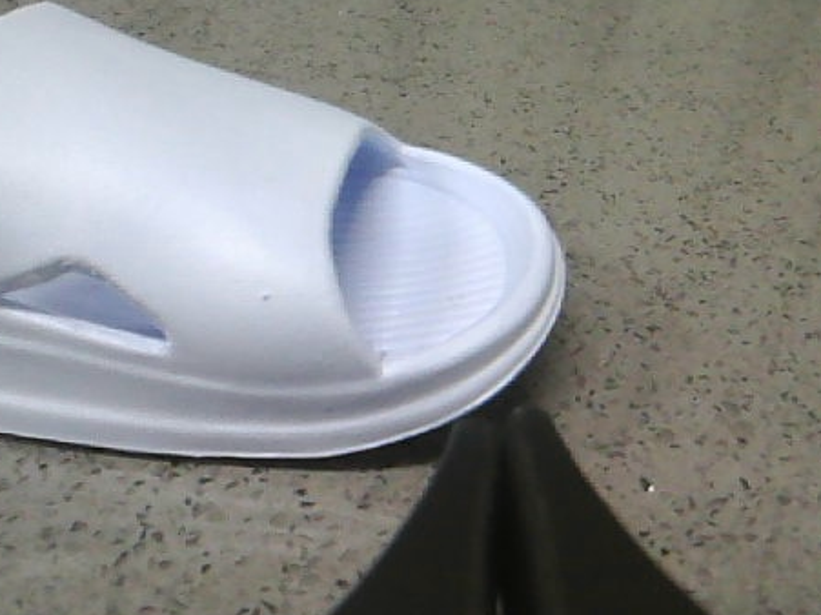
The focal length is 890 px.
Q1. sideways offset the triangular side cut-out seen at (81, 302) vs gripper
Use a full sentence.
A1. The off-center distance of the triangular side cut-out seen at (81, 302) from the gripper centerline is 0.080 m to the left.

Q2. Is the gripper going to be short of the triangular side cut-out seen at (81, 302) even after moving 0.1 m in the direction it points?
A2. no

